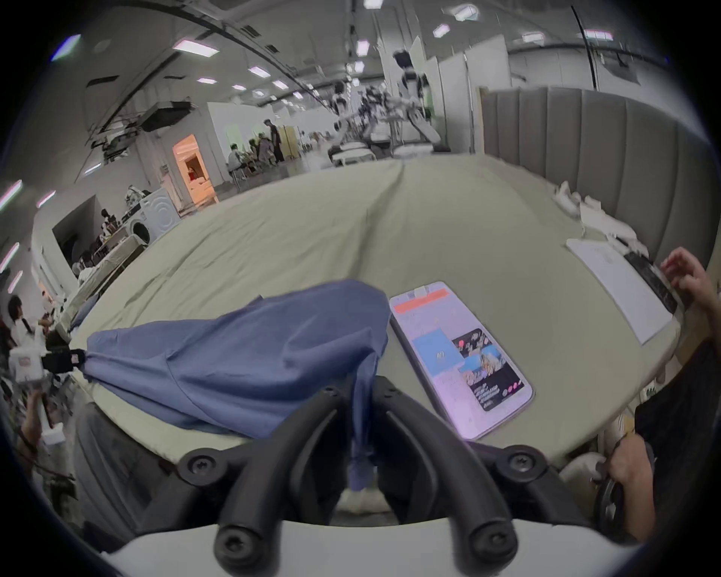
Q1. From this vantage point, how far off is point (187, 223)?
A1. 830 mm

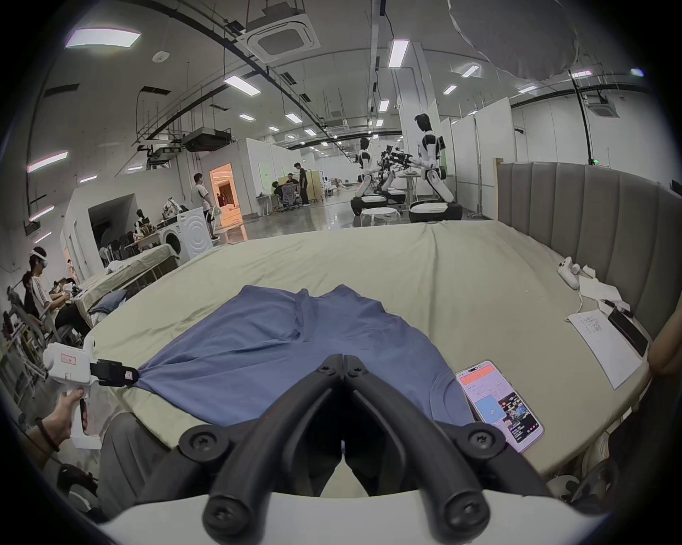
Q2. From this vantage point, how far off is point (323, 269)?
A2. 639 mm

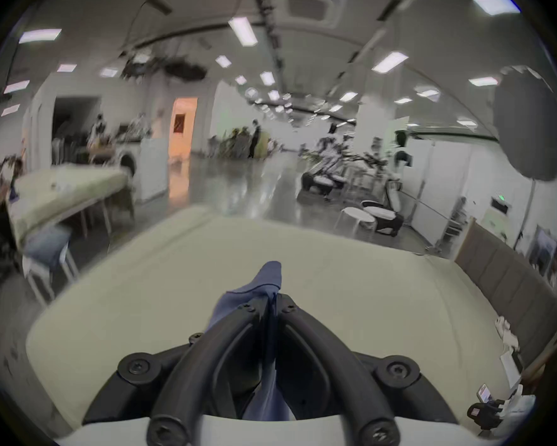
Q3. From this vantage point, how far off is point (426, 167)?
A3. 2619 mm

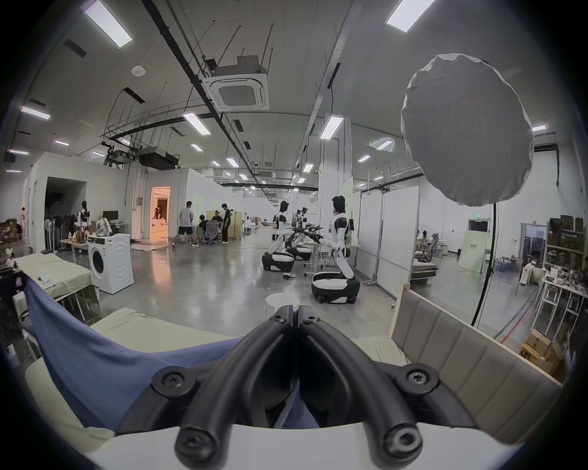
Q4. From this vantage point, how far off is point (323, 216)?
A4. 5988 mm

